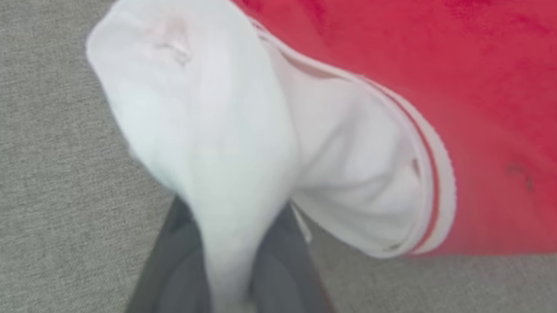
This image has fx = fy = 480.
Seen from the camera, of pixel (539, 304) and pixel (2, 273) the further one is pixel (539, 304).
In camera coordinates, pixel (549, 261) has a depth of 20.0cm.
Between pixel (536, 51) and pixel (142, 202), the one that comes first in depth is pixel (142, 202).
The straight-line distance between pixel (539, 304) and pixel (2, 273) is 20.3cm.
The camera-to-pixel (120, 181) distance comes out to 18.3cm.
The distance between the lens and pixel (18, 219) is 17.3cm.
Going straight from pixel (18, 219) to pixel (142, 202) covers 4.6cm.
